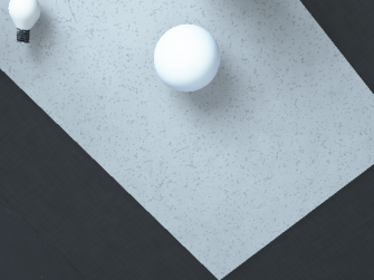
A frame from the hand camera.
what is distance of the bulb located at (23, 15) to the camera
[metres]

0.413 metres

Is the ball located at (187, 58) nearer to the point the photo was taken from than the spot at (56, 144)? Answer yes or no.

yes

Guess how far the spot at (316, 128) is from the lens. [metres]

0.499 metres

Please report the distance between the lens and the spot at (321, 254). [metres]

0.547 metres

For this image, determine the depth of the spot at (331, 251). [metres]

0.547 metres

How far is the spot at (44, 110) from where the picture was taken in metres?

0.469 metres

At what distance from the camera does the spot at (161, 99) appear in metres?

0.475 metres

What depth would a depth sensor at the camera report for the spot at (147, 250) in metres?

0.526 metres

